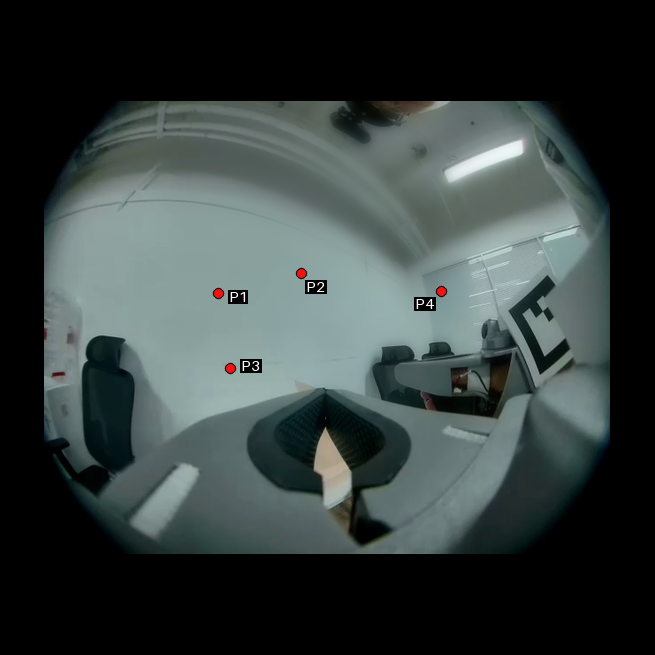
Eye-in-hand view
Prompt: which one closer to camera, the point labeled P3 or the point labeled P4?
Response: point labeled P3

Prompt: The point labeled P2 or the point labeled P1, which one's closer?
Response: point labeled P1

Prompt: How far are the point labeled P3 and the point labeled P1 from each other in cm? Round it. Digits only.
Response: 44

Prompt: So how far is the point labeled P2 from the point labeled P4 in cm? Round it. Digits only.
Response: 252

